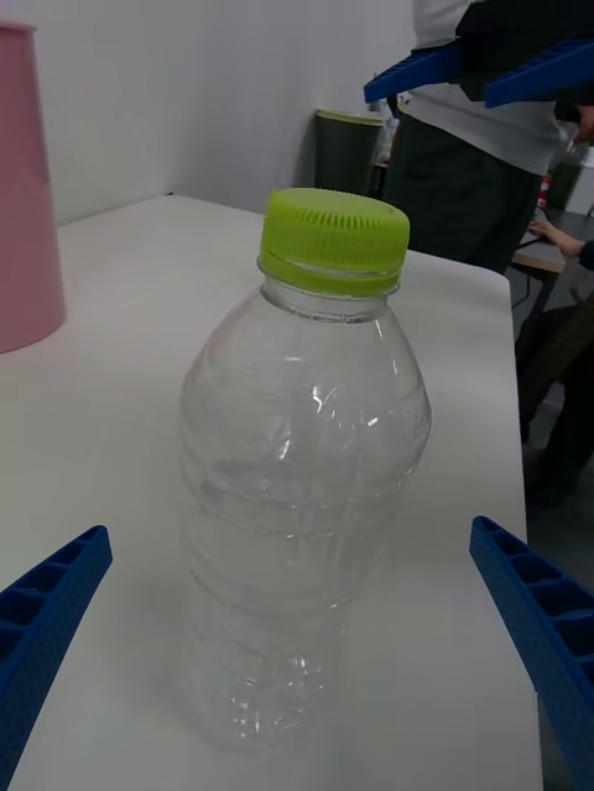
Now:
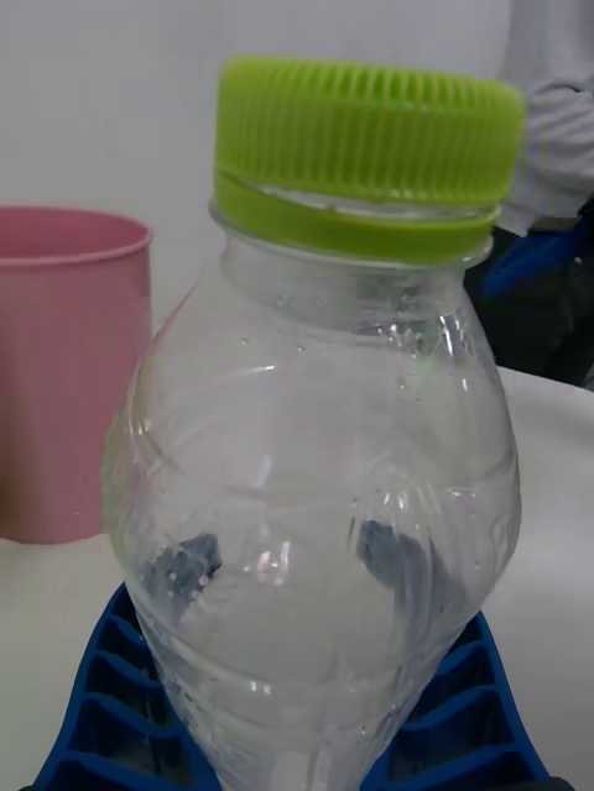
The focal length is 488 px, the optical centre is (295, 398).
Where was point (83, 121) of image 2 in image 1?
out of view
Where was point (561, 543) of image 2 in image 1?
[447, 367]
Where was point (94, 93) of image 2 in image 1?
out of view
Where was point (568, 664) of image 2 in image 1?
[438, 440]
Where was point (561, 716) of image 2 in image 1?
[425, 470]
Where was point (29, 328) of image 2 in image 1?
out of view
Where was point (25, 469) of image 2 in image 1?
out of view
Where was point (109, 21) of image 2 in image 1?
out of view
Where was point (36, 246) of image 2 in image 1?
out of view
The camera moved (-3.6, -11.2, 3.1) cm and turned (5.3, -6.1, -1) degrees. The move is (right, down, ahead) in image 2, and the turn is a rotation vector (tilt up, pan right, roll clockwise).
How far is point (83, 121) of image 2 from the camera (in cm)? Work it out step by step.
Match in image 1: out of view, so can't triangulate
Depth ≈ 48.3 cm
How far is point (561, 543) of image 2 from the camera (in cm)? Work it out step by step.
Match in image 1: (447, 367)
Lens distortion: small
Corrected for the turn = (447, 367) rotated by (-5.3, 6.1, 1) degrees = (506, 415)
Disparity in y = 415 − 543 = -128 px
Pixels from centre = 415 − 398 = 17 px
Depth = (focal length × move down − pixels from centre × move ahead) / disparity = (488 × (-11.2) − 17 × 3.1) / (-128) = (-5465.6 − 52.7) / (-128) = -5518.3 / (-128) = 43.1 cm
